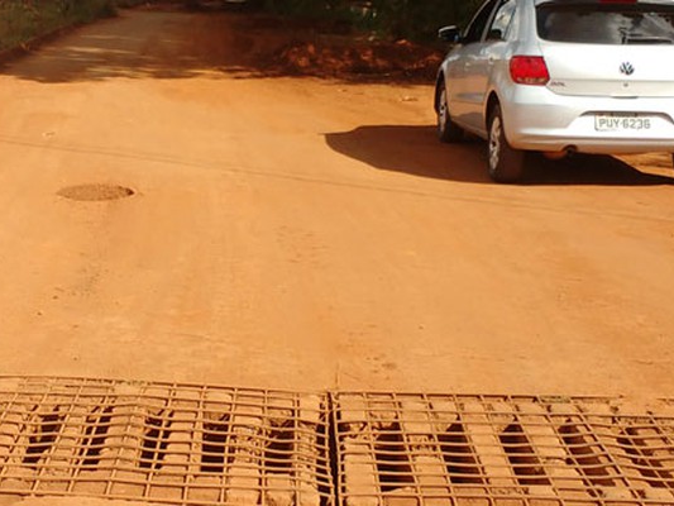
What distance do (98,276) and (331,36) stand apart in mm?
19517

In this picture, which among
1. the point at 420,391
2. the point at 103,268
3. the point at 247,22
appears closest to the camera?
the point at 420,391

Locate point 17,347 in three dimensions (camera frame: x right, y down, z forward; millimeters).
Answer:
(-1588, 468, 5663)

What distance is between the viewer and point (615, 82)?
9535mm

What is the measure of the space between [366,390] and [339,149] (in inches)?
268

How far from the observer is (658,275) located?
7244 mm

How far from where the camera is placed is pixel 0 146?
37.6 ft

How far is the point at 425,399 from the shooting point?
5187mm

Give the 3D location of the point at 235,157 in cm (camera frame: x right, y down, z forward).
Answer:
(-98, -92, 1107)

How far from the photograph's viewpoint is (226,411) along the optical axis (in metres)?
4.96

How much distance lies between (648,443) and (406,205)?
4.49 m

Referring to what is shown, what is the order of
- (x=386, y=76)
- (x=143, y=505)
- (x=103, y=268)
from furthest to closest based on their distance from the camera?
(x=386, y=76) → (x=103, y=268) → (x=143, y=505)

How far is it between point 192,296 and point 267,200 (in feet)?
8.77

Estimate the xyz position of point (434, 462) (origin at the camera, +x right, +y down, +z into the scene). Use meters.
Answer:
(0.39, 0.84, 4.60)

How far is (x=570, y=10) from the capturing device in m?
9.94

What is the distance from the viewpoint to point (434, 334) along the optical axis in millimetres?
6032

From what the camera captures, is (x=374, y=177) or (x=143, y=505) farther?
(x=374, y=177)

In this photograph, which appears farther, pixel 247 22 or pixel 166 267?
pixel 247 22

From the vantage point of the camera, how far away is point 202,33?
2889cm

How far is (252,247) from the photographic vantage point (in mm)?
7679

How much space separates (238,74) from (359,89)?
2.57 meters

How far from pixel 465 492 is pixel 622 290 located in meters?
2.92

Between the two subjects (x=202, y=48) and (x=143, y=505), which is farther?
(x=202, y=48)
